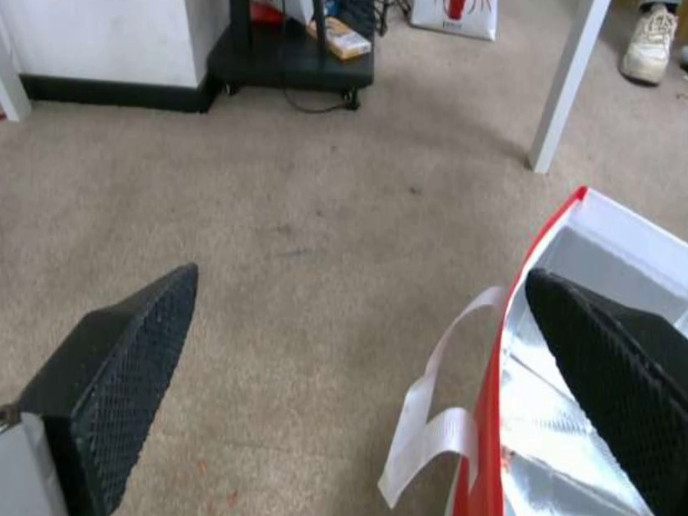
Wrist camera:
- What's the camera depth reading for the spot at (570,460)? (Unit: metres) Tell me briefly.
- Roughly 0.449 m.
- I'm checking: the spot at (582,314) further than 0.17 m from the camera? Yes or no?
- No
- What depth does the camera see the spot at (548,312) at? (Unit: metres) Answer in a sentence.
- The camera is 0.115 m from the spot at (548,312).
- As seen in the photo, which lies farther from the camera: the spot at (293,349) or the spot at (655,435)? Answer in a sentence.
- That's the spot at (293,349).
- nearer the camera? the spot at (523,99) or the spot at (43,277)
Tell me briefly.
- Should be the spot at (43,277).
